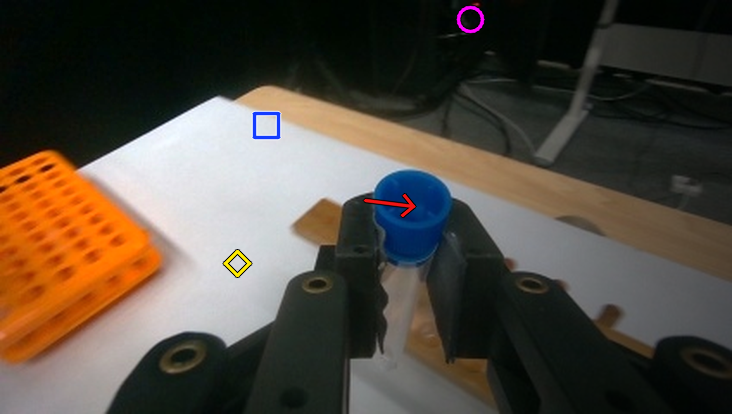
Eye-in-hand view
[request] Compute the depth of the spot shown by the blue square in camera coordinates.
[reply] 1.7 feet, roughly.
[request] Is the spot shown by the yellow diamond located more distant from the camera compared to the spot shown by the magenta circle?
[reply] No.
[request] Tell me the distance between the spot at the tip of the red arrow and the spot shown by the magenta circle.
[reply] approx 6.7 feet
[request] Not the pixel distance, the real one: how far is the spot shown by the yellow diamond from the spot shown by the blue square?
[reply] About 0.8 feet apart.
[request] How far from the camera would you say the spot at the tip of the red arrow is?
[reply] Roughly 0.3 feet.
